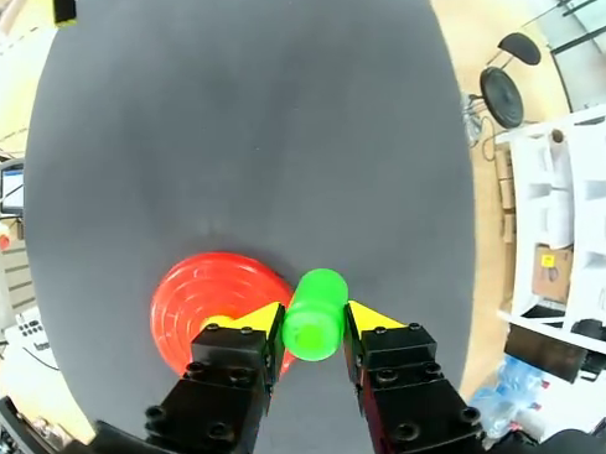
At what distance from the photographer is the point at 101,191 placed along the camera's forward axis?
0.790 feet

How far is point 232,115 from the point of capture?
26.5cm

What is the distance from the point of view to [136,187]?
25.0 centimetres

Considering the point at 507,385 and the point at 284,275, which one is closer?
the point at 284,275

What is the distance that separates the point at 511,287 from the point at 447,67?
64.05 inches

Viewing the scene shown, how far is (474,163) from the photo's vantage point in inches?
46.41

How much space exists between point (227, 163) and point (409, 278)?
262mm

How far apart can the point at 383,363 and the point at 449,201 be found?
0.315m

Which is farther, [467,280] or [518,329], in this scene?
[518,329]

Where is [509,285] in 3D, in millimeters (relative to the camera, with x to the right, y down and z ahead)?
(1323, 407, 1277)

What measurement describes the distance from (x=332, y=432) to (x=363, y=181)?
0.378 m

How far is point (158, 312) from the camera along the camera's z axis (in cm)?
24.1

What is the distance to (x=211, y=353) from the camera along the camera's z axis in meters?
0.076

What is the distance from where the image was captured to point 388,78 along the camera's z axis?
0.296 m

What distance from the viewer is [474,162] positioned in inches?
46.40

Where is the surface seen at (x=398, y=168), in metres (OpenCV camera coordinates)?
(0.118, -0.072, 0.304)

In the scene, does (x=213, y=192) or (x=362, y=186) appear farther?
(x=362, y=186)
